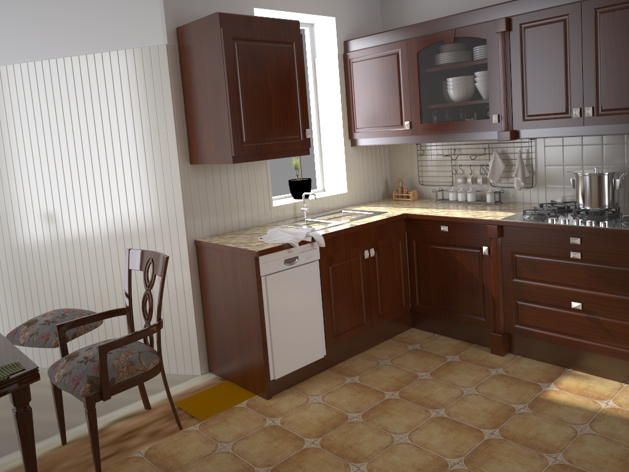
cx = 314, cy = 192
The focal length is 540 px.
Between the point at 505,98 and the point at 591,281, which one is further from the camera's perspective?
the point at 505,98

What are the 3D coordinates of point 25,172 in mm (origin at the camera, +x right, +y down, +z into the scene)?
(-1810, -126, 3401)

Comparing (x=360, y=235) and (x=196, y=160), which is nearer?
(x=196, y=160)

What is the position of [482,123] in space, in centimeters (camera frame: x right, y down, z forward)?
(101, -41, 325)

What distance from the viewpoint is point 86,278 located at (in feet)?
11.1

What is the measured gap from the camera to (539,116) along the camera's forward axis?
300 cm

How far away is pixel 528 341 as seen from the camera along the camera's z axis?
3.12 meters

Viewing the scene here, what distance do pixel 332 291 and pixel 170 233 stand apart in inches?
39.9

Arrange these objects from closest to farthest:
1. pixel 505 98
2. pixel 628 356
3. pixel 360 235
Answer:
1. pixel 628 356
2. pixel 505 98
3. pixel 360 235

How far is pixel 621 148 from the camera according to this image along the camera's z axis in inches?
123

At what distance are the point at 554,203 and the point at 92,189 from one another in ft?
9.17

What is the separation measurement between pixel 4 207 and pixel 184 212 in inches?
50.1

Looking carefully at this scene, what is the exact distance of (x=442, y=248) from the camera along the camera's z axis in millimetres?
3439

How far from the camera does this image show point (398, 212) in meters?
3.62

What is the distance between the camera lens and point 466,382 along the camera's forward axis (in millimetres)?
2900

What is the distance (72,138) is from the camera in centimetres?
328

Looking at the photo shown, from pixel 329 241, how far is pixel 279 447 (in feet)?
3.74

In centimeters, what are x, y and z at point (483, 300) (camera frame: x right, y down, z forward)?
(102, 65, 328)

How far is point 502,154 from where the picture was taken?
368cm

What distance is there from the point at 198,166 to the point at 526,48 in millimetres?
1974

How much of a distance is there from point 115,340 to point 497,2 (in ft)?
10.1

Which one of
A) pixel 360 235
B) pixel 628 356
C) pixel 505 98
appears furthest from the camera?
pixel 360 235
